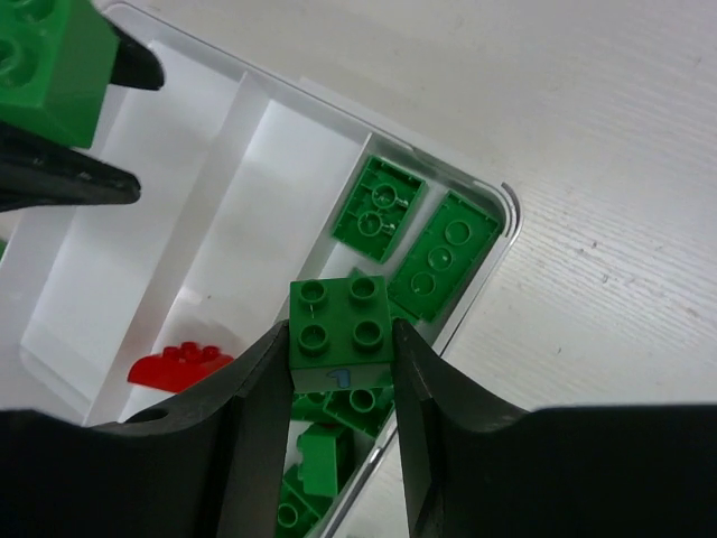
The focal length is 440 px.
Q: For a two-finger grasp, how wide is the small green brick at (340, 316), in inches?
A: The breadth of the small green brick at (340, 316) is about 1.2 in.
